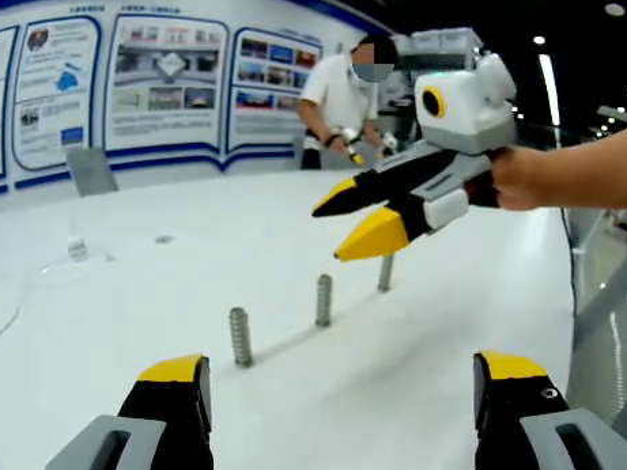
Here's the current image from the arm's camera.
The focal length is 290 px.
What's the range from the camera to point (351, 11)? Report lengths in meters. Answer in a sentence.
I'd say 2.5 m.
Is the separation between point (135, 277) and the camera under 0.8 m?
Yep.
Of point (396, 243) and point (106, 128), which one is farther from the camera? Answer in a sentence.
Point (106, 128) is the farther one.
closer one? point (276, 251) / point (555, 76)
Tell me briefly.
point (276, 251)
